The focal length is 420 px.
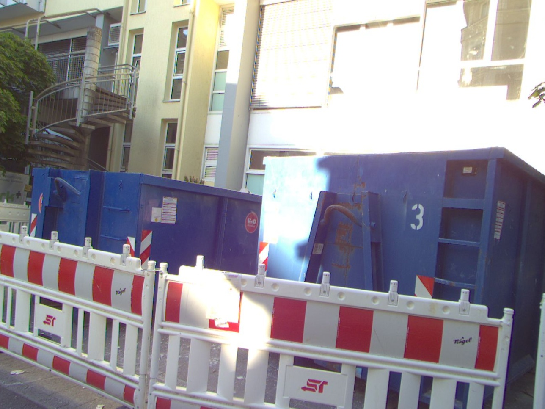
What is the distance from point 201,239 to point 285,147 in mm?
6877

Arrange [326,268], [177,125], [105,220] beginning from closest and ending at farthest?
[326,268], [105,220], [177,125]

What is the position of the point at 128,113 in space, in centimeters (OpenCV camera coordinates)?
(-384, -232, 1134)

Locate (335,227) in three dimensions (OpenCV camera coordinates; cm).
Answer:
(59, 21, 388)

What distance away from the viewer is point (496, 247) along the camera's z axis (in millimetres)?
3091

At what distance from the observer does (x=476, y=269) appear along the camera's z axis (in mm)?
3152

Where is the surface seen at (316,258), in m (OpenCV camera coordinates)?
(0.41, 0.49, 3.88)

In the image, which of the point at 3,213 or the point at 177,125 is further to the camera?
the point at 177,125

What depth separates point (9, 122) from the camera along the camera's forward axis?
1007cm

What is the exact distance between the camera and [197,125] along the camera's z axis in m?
12.9

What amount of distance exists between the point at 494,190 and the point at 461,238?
0.46 meters

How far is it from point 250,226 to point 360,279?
262 centimetres

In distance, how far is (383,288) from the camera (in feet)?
11.4

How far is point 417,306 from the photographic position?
10.6 feet

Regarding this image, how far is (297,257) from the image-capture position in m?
4.18

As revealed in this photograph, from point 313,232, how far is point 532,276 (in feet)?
7.63

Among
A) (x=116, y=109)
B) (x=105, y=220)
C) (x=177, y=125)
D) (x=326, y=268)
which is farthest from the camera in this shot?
(x=177, y=125)

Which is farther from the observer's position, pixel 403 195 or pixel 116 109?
pixel 116 109

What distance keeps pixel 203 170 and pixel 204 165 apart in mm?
166

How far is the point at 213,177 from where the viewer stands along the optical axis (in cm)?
1303

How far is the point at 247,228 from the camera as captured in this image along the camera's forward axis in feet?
19.6

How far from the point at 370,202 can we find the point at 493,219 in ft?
3.09

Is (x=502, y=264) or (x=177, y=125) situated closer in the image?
(x=502, y=264)
